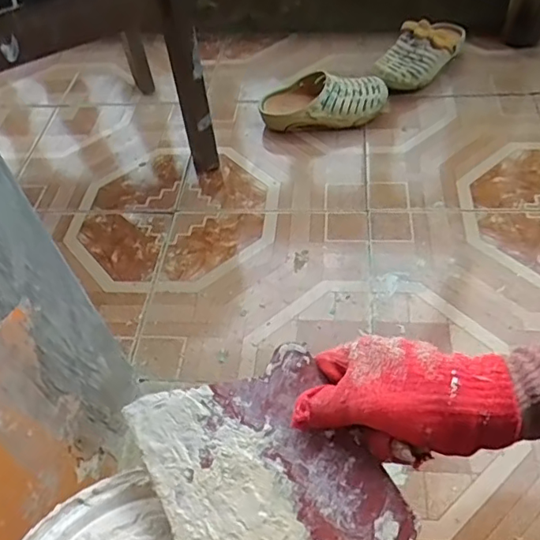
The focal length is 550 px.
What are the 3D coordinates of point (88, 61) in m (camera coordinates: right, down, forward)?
(-0.406, -0.466, 1.234)

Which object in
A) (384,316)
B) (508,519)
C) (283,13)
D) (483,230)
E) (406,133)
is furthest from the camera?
(283,13)

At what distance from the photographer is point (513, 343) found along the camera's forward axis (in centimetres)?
65.6

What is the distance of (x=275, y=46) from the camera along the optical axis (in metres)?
1.220

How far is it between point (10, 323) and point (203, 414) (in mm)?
165

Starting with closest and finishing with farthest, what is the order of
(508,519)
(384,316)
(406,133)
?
1. (508,519)
2. (384,316)
3. (406,133)

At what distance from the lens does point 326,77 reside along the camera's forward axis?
94.2cm

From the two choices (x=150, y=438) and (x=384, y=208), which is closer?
(x=150, y=438)

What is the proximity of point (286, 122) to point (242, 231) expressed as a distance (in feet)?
0.787

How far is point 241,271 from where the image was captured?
76.0 cm

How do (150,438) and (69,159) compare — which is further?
(69,159)

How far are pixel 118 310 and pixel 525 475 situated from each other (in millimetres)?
522

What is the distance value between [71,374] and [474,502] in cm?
40.9

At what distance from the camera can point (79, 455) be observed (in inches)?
20.19

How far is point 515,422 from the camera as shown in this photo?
0.305 metres

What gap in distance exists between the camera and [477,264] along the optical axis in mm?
739

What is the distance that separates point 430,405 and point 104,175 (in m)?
0.791

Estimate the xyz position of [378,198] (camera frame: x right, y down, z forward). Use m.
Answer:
(0.167, -0.110, 0.837)

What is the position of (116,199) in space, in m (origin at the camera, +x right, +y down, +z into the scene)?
(-0.248, -0.114, 0.888)

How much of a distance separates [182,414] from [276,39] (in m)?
1.041

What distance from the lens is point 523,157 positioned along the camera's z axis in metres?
0.886

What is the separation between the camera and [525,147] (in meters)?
0.899

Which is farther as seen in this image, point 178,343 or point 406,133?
point 406,133
